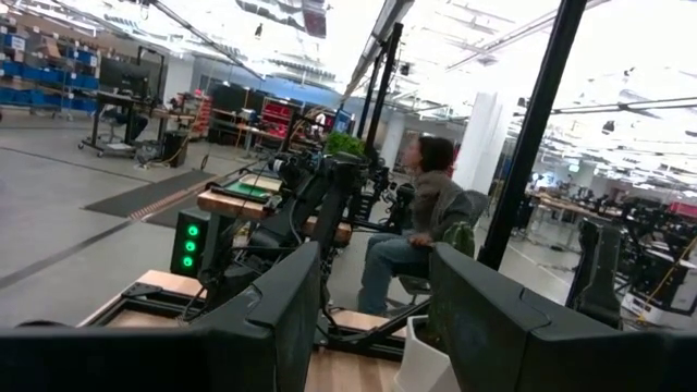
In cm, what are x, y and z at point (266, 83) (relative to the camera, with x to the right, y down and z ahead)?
(-142.2, -194.6, 591.7)

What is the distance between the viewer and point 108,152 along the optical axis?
5762 mm

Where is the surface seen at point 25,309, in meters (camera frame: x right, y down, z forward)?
(-1.876, 0.640, 2.013)

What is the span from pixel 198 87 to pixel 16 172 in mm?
2847

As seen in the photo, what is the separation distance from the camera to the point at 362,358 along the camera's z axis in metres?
0.770

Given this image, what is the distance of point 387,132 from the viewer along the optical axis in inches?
222.88

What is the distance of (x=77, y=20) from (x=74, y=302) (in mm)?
5656

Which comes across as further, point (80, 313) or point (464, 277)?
point (80, 313)

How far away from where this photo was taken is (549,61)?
659 millimetres

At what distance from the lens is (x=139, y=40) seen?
19.324ft

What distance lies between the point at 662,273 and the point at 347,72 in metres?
5.017

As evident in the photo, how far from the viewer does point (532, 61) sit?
14.482ft

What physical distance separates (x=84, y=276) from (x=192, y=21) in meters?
4.806

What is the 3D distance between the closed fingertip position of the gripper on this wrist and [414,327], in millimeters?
627

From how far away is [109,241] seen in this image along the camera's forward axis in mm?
3040

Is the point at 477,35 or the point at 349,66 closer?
the point at 477,35

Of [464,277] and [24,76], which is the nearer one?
[464,277]

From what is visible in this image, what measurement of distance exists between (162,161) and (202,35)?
218.5 centimetres

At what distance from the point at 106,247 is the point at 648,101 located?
5961mm

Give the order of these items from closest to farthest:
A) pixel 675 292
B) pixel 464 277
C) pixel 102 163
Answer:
pixel 464 277
pixel 675 292
pixel 102 163

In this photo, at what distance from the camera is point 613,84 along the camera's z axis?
442.2 centimetres

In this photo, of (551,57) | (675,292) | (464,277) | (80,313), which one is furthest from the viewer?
(675,292)

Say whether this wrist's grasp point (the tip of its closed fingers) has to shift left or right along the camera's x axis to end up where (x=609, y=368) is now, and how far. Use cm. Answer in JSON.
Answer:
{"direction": "right", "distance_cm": 2.1}

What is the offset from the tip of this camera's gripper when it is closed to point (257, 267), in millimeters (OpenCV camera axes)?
(-201, 121, 613)

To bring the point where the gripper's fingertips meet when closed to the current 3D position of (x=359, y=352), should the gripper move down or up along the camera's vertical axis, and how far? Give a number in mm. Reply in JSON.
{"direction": "down", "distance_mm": 323}

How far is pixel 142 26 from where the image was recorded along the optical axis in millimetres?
5798

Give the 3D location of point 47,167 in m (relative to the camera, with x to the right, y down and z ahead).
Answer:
(-3.912, -0.410, 4.492)
